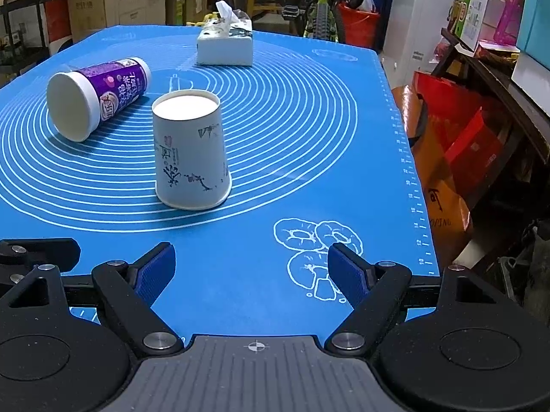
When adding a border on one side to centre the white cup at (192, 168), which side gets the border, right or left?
left
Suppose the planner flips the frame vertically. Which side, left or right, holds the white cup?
left
